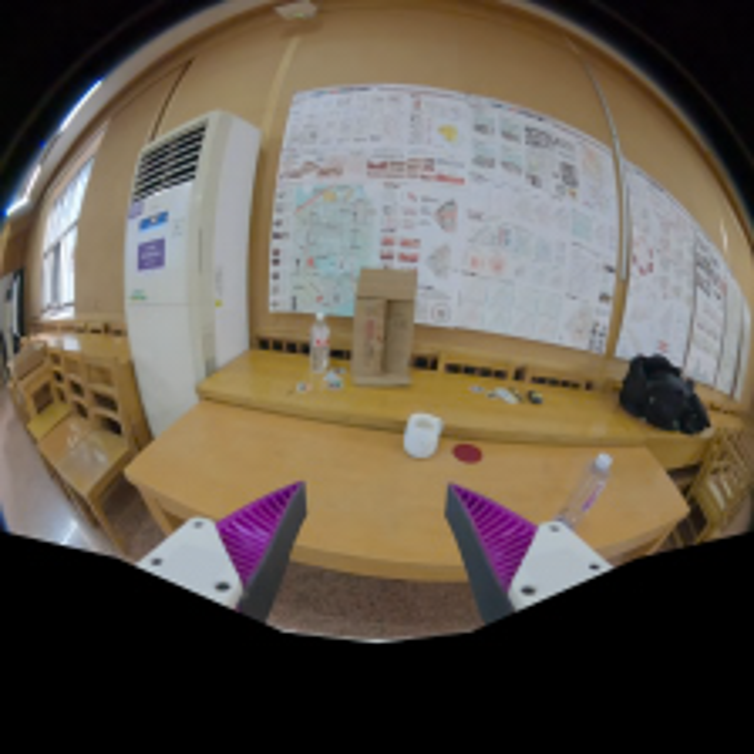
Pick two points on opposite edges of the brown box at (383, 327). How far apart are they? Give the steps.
Real span ≈ 21.7 cm
Edge pixels: (353, 325), (410, 329)
Span in the image = sqrt((410 - 353)^2 + (329 - 325)^2) = 57 px
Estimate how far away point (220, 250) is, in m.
0.938
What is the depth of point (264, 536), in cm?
9.7
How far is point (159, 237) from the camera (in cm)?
77.7
